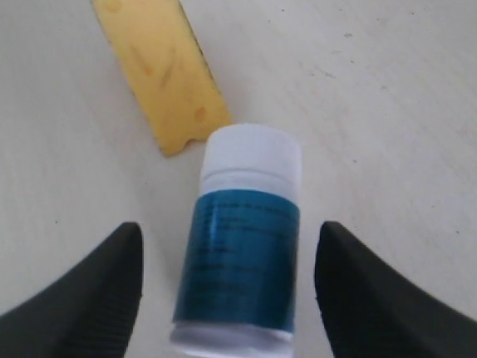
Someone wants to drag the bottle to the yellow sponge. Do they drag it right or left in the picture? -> Left
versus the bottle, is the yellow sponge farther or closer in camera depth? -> Farther
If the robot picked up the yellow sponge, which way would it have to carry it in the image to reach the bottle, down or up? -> Down
